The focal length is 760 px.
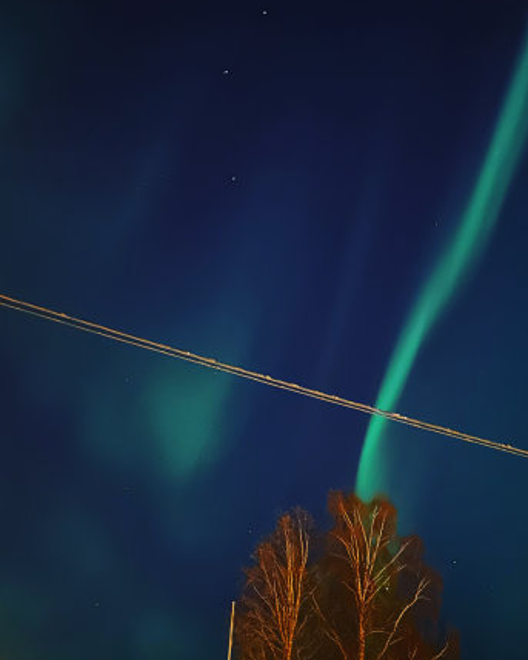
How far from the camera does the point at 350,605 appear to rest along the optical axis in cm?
2679

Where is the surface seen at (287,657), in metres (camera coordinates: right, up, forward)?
(0.76, -10.95, 24.21)

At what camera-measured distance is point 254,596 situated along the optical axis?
26610mm

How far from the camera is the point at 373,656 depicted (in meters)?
26.9

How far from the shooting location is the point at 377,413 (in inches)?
391

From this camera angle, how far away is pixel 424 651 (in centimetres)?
2738

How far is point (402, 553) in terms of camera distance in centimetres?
2700

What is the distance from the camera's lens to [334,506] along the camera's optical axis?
1030 inches

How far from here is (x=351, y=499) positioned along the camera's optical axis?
26160 millimetres

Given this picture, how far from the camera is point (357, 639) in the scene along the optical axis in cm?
2457

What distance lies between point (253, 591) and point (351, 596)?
3.58m

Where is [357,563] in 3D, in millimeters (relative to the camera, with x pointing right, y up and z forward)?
(3127, -7869, 24392)

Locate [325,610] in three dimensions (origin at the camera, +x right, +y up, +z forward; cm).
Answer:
(231, -1058, 2738)
